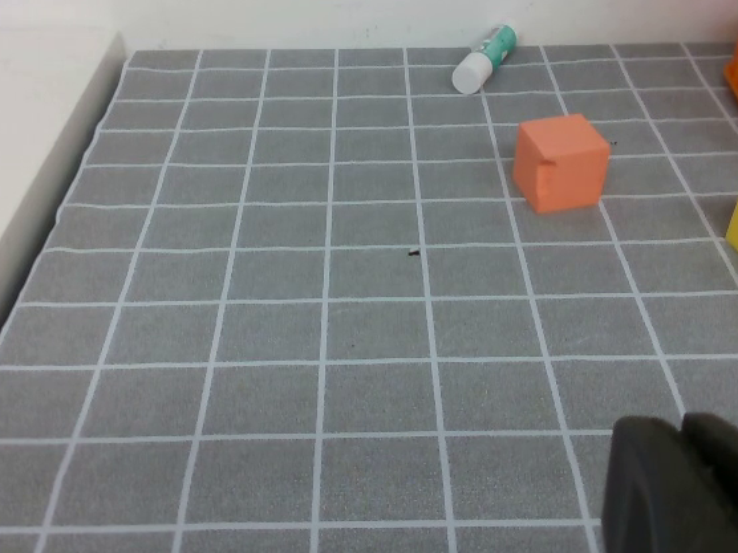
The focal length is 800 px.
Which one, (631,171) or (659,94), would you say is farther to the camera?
(659,94)

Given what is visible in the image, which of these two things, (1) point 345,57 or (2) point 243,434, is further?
(1) point 345,57

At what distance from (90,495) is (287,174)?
223 millimetres

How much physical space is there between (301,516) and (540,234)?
7.97 inches

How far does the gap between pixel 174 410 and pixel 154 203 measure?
153 mm

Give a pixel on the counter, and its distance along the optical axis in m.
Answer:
(271, 342), 0.364 m

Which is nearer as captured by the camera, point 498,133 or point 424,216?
point 424,216

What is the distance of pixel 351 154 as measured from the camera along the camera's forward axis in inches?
18.91

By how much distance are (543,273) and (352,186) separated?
123 millimetres

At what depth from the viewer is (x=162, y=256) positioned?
41.1cm

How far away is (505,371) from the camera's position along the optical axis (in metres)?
0.349

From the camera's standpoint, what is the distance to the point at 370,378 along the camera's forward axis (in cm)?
34.7

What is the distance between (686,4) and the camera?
56.1cm

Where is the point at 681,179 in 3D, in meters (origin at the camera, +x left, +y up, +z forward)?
(-0.176, 0.055, 0.456)

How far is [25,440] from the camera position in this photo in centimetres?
32.4

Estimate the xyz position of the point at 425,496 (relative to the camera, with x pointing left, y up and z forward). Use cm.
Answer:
(-2.1, -8.3, 30.3)

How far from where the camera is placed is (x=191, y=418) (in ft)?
1.086

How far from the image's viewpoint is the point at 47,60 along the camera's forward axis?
546mm
